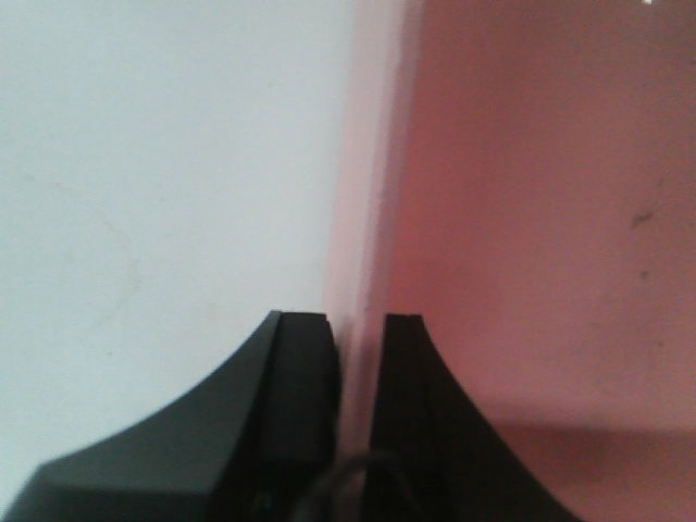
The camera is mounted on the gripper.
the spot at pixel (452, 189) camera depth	177 mm
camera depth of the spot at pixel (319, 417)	85 mm
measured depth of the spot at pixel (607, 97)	178 mm
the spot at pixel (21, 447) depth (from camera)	190 mm
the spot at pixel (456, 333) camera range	189 mm
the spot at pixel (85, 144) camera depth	182 mm
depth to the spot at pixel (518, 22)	171 mm
